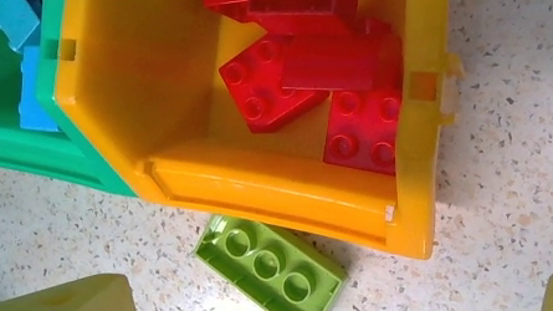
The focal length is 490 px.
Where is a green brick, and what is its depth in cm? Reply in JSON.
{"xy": [280, 273], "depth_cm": 20.5}
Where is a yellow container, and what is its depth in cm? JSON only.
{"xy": [142, 50], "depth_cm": 17.7}
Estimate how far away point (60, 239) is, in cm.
26.1
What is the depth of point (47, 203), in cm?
26.5
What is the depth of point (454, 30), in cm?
19.3
